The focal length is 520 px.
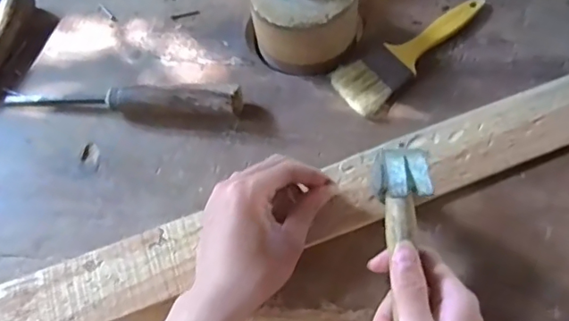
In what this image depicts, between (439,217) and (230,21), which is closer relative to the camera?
(439,217)

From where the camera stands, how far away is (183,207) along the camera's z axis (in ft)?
1.539

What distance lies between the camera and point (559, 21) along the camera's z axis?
1.688 ft

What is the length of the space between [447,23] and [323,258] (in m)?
0.263

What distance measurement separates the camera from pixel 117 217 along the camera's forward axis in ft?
1.549

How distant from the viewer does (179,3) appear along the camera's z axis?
567 mm

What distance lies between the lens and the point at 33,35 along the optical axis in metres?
0.566

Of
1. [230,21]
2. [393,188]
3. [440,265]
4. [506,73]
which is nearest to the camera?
[393,188]

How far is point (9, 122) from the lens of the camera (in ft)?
1.721

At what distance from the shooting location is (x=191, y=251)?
441 millimetres

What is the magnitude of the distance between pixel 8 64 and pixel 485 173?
480 mm

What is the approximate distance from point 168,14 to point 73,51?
0.105 m

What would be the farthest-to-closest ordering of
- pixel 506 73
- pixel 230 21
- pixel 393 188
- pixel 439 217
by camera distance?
pixel 230 21, pixel 506 73, pixel 439 217, pixel 393 188

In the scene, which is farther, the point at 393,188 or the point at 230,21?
the point at 230,21

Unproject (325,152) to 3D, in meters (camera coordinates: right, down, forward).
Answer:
(0.037, -0.007, 0.475)

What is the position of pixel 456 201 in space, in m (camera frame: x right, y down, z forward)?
(0.147, 0.035, 0.444)

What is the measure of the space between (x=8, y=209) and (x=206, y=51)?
0.236m

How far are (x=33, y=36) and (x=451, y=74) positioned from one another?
0.435 m

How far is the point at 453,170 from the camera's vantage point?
44.8cm

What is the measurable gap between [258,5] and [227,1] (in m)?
0.110

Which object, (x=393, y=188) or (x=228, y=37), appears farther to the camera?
(x=228, y=37)

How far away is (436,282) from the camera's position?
0.364 meters

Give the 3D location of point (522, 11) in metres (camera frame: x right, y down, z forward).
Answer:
(0.243, -0.152, 0.523)
